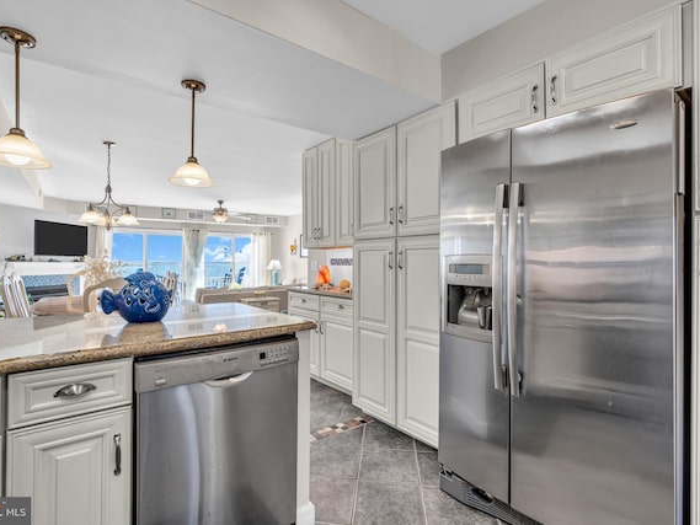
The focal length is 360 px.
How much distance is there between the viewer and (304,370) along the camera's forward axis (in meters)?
1.65

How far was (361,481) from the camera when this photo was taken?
6.64 ft

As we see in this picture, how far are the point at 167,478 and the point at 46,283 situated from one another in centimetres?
748

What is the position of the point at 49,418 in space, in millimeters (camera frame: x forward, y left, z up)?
(1080, 926, -481)

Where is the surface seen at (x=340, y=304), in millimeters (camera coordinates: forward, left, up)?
(3294, 94, -382)

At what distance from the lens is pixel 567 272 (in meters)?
1.45

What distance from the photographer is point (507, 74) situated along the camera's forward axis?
1.88m

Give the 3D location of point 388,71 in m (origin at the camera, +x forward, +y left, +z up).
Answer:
(1.92, -0.20, 1.01)

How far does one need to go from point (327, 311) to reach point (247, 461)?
80.4 inches

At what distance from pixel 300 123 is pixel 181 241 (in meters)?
7.68

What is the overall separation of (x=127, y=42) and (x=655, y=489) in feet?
8.72

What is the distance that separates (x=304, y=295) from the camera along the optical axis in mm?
3798

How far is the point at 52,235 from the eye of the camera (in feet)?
21.9

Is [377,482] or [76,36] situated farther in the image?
[377,482]

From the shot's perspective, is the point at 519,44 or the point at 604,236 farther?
the point at 519,44

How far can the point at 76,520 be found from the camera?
44.8 inches

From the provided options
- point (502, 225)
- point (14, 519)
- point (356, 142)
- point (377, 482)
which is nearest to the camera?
point (14, 519)

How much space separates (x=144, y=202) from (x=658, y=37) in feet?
26.4

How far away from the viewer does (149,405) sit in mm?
1236

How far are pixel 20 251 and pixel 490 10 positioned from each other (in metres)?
8.42

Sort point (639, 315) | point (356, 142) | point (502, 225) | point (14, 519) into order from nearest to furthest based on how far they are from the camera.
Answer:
point (14, 519)
point (639, 315)
point (502, 225)
point (356, 142)

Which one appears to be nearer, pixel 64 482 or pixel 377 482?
pixel 64 482

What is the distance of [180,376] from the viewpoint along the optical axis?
1279mm
